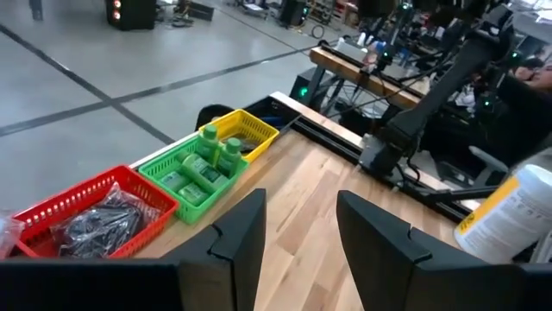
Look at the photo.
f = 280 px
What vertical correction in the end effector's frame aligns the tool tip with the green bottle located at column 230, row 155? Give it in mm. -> down 102 mm
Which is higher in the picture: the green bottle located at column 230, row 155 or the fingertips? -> the green bottle located at column 230, row 155
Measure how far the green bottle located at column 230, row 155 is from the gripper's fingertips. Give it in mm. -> about 373 mm
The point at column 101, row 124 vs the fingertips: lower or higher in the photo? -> higher
